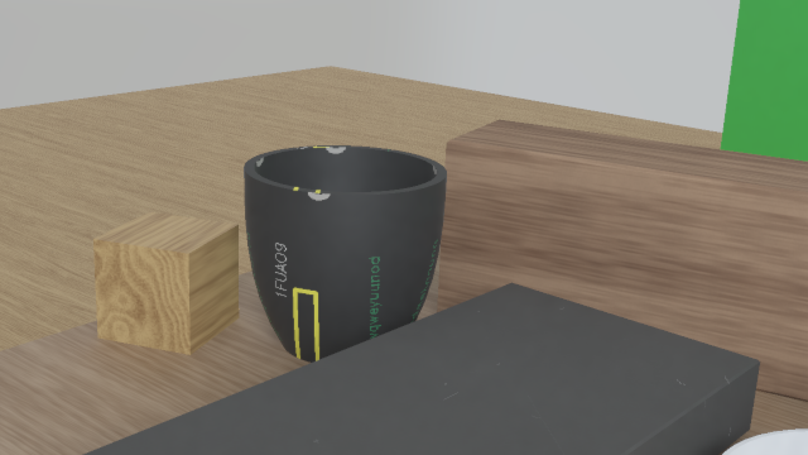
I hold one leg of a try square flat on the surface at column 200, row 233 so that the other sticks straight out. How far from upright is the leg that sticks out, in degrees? ~0°.
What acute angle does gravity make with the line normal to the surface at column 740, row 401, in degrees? ~90°.
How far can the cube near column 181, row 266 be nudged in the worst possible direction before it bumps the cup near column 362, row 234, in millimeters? ~12 mm.
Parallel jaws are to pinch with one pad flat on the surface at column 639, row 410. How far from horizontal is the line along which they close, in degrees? ~90°.
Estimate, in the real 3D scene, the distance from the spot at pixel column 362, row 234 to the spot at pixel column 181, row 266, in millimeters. ~78 mm.
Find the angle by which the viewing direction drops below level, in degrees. ~17°.
